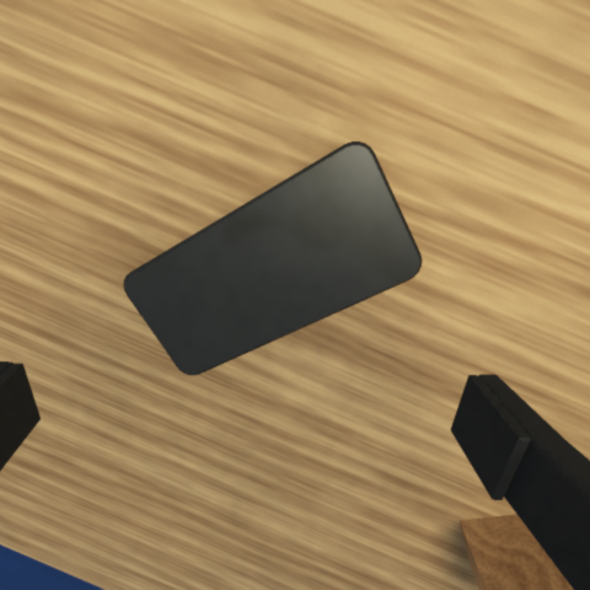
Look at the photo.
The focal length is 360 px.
The end effector points straight at the block after shifting 144 mm right and 161 mm down.
The left/right gap between the gripper fingers and the spot at x=403, y=219 measures 69 mm right.
The camera depth at the phone is 181 mm.
The planar move that aligns the end effector with the spot at x=230, y=68 is 12 mm left and 84 mm up.
The axial distance from the jaws to the block is 54 mm.
